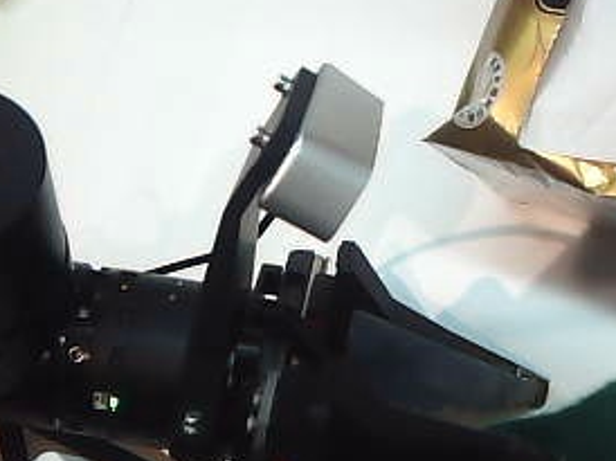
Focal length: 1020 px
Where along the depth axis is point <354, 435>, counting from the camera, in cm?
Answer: The depth is 29 centimeters.
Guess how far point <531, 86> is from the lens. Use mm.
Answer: Approximately 315 millimeters.
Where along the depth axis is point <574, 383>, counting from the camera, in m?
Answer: It's roughly 0.34 meters from the lens.
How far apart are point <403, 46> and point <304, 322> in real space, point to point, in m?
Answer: They're about 0.18 meters apart.
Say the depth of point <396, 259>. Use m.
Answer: Estimated at 0.42 meters.
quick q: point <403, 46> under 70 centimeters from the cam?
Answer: Yes
